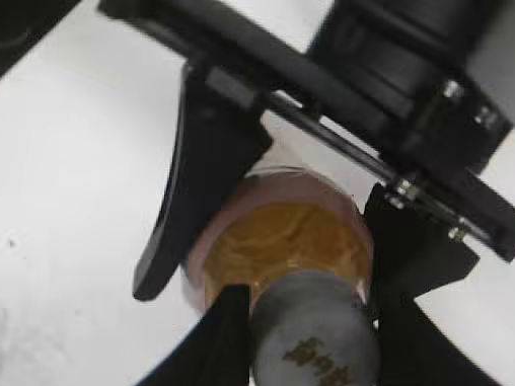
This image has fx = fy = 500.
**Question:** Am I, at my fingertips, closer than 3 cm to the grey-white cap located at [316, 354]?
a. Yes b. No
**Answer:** a.

